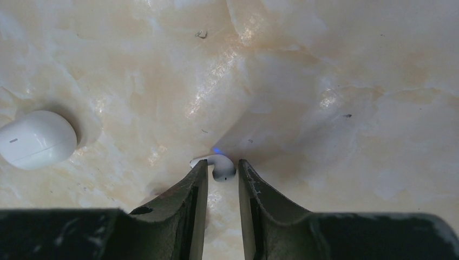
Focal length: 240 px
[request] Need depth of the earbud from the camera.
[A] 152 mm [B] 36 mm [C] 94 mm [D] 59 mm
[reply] [A] 152 mm
